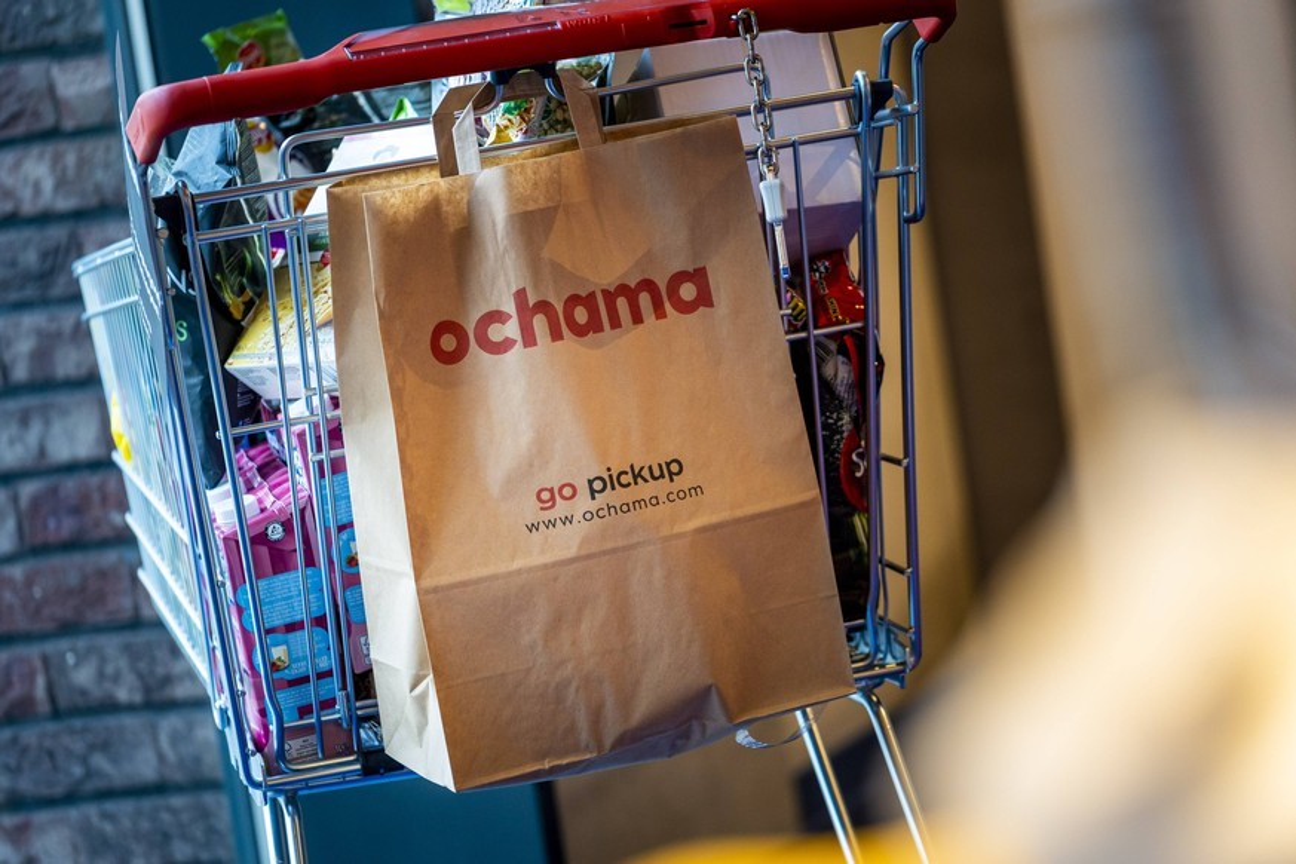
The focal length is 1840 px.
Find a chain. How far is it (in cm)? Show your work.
Pixel: (766, 140)
Opposite edges: (745, 9), (784, 279)
Span in pixels = sqrt((784 - 745)^2 + (279 - 9)^2) = 273 px
Actual span ≈ 17.5 cm
Distance from the camera = focal length * actual span / span in pixels = 1840 * 17.5 / 273 = 117.9 cm
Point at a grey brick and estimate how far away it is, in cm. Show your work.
Pixel: (120, 673)
Opposite edges: (49, 673), (196, 676)
Span in pixels = sqrt((196 - 49)^2 + (676 - 673)^2) = 147 px
Actual span ≈ 16.2 cm
Distance from the camera = focal length * actual span / span in pixels = 1840 * 16.2 / 147 = 202.8 cm
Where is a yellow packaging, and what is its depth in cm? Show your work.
Pixel: (288, 349)
Opposite edges: (260, 395), (327, 266)
Span in pixels = sqrt((327 - 260)^2 + (395 - 266)^2) = 145 px
Actual span ≈ 10.1 cm
Distance from the camera = focal length * actual span / span in pixels = 1840 * 10.1 / 145 = 128.2 cm
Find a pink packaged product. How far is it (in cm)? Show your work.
Pixel: (273, 591)
Opposite edges: (256, 449), (294, 719)
Span in pixels = sqrt((294 - 256)^2 + (719 - 449)^2) = 273 px
Actual span ≈ 19.0 cm
Distance from the camera = focal length * actual span / span in pixels = 1840 * 19.0 / 273 = 128.1 cm
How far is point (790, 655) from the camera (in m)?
1.203
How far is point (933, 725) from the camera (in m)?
2.034
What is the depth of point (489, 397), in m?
1.167
